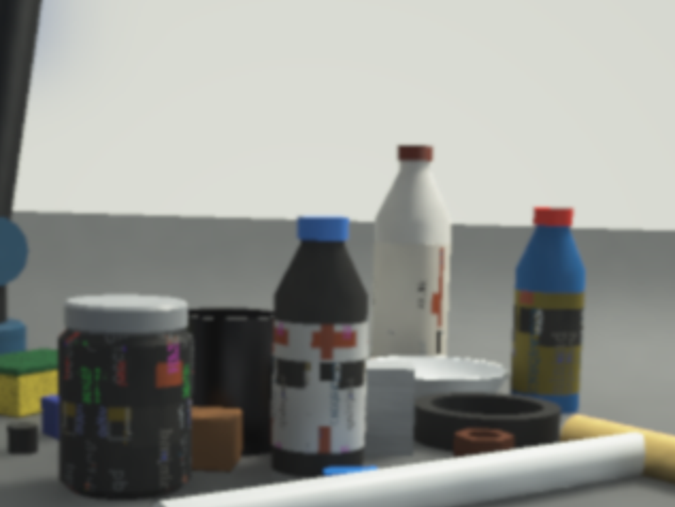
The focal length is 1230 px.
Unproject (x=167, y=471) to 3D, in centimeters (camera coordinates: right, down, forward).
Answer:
(-9.1, 11.6, 64.3)

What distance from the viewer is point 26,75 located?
3.663ft

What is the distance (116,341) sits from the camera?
2.065 ft

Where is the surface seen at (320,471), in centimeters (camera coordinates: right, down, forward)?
(-1.0, 12.6, 69.9)

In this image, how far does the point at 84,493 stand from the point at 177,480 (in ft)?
0.164

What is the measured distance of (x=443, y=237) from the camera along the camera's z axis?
102.7cm

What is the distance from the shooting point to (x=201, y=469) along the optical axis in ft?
2.323

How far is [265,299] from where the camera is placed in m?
1.761

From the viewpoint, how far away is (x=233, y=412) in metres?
0.725

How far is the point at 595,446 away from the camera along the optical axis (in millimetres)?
696

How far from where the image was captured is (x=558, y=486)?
0.678 meters

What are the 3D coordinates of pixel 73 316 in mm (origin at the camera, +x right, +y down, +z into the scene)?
(-138, 33, 639)

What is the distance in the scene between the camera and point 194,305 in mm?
1648

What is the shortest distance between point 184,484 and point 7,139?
529 millimetres

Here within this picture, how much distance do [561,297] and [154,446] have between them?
0.386 meters
